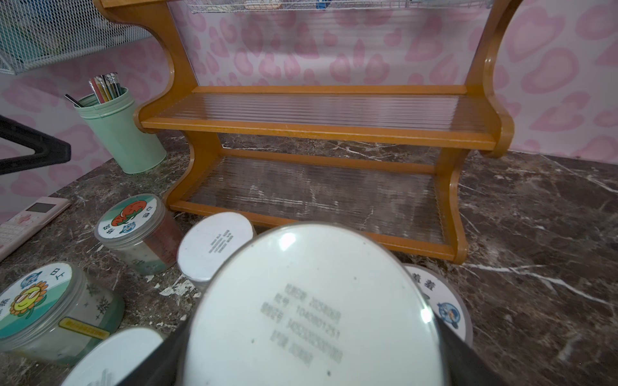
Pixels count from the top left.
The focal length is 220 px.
The scene depth at point <210, 192> is 45.9 centimetres.
Of the two, point <418, 339> and point <298, 202>, the farther is point <298, 202>.
The camera sees point <348, 218> at a depth of 37.5 centimetres.
From the look of it, point <197, 134> is 43.6 centimetres from the camera.
From where the picture was taken, point <500, 119> is about 21.7 centimetres away.
